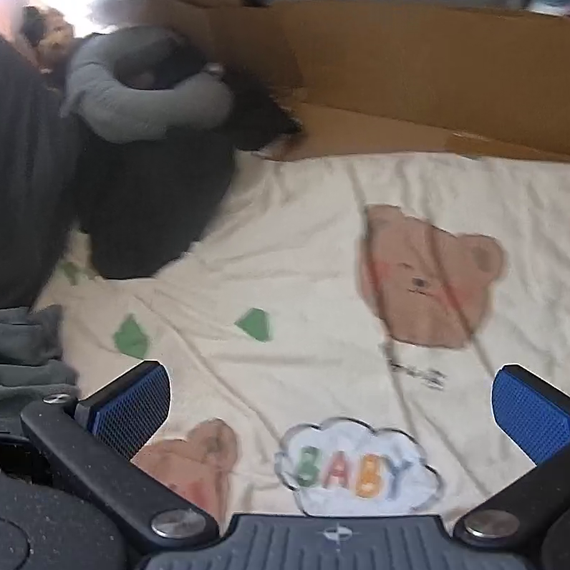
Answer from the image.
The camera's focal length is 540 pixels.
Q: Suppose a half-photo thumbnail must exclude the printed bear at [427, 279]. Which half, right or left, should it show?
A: left
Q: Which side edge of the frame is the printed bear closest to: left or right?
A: right
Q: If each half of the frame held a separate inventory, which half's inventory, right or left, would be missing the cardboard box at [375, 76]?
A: left
